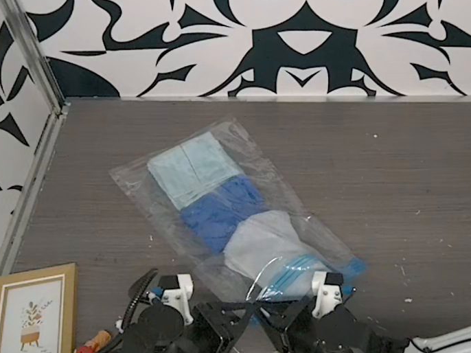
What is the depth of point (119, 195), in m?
1.027
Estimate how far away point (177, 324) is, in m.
0.634
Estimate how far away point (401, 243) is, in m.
0.991
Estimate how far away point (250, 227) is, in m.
0.923
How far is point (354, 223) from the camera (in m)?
1.016
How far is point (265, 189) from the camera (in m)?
1.045
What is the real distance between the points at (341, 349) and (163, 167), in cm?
57.4
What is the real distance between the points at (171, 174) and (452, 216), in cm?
57.0
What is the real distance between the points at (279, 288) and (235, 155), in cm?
36.0
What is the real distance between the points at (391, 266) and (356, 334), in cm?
34.3
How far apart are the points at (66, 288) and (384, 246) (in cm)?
58.5
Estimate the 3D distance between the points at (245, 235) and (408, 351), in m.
0.365
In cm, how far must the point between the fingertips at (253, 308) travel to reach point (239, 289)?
3.8
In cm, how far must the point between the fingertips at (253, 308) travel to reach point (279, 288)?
5.1
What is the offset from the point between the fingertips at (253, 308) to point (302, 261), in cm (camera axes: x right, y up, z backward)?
7.7, 7.5, 0.1
